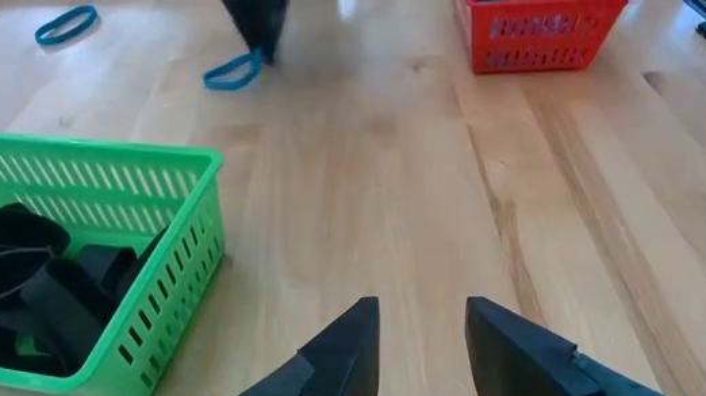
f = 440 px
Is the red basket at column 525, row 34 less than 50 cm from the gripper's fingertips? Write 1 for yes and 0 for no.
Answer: 1
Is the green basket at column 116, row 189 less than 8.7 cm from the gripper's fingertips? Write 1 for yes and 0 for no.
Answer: 0
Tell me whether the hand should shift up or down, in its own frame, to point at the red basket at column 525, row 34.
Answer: up
